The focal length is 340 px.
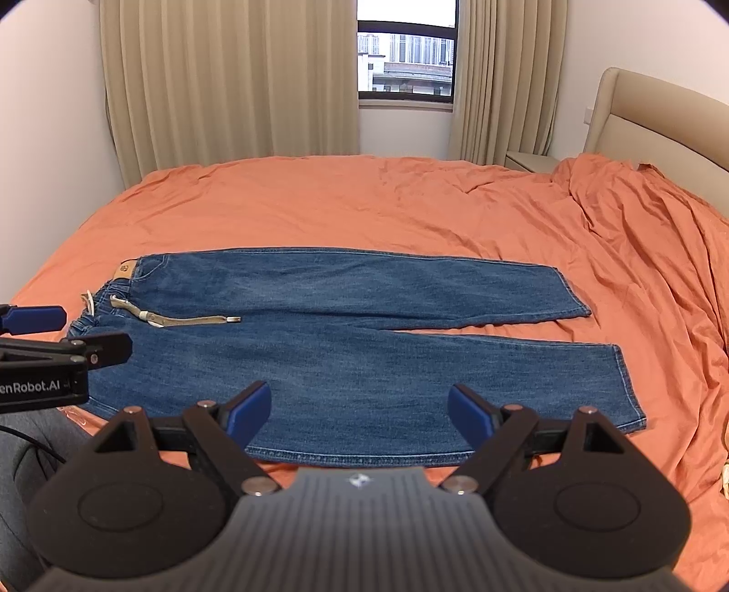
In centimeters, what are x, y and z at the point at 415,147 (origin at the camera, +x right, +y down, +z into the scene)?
(28.2, -90.6, 175.0)

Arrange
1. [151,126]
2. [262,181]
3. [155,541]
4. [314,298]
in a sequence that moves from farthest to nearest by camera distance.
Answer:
[151,126], [262,181], [314,298], [155,541]

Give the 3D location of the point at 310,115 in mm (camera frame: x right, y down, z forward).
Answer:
(-269, -950, 1463)

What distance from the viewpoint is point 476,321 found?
51.8cm

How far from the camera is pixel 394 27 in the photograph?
4.501ft

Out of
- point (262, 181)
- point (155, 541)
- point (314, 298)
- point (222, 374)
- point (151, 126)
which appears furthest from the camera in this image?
point (151, 126)

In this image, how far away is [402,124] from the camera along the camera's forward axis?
166.1 centimetres

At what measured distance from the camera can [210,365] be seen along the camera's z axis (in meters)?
0.43

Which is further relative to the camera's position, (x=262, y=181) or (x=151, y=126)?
(x=151, y=126)

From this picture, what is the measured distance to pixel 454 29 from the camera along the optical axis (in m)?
1.37

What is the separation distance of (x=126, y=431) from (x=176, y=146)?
1.89m

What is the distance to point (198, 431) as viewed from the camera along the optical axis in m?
0.07

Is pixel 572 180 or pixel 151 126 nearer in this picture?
pixel 572 180

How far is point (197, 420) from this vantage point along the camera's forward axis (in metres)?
0.08

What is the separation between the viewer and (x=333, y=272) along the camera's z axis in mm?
613

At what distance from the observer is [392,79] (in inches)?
62.38

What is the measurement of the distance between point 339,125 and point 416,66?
0.62 meters

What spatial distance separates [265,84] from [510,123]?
1.30 meters

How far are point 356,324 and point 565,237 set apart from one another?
22.14 inches

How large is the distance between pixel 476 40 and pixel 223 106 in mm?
1319

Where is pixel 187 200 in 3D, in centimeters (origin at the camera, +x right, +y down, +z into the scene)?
(-52.9, -32.0, 86.9)

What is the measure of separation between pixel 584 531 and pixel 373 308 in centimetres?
50.2

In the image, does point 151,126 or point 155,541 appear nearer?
point 155,541
